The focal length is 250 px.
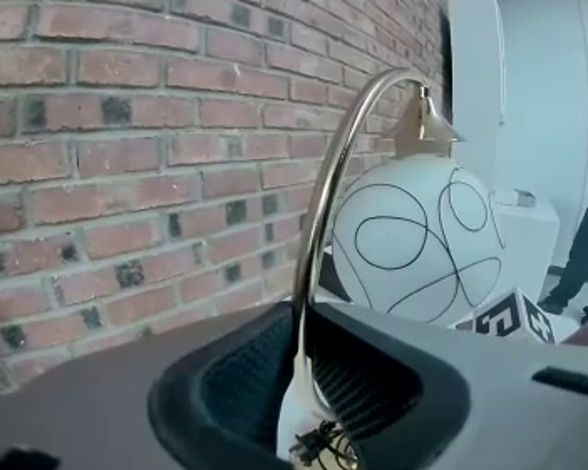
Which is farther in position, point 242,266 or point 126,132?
point 242,266

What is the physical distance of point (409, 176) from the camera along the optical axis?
0.146m

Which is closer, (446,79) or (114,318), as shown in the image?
(114,318)

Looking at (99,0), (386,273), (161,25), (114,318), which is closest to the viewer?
(386,273)

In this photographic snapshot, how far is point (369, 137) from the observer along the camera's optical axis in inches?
26.85

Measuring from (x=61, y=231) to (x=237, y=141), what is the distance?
299 millimetres

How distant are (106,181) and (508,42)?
2.744 metres

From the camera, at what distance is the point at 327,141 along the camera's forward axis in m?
0.562

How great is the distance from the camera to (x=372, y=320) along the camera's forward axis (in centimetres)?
9.8

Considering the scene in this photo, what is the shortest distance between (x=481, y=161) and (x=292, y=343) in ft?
4.631

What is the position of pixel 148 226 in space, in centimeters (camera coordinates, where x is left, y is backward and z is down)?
(21.5, -34.6, -0.6)

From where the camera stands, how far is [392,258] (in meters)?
0.149

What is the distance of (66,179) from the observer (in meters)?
0.250

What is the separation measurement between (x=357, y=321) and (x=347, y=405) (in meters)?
0.035

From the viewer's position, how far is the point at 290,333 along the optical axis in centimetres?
11.0

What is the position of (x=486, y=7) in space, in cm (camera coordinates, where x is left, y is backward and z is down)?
(-98.8, -74.4, -107.8)

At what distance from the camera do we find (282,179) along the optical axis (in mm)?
501

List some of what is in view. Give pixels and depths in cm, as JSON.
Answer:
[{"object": "thin brass stem", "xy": [319, 228], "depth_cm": 10.9}]
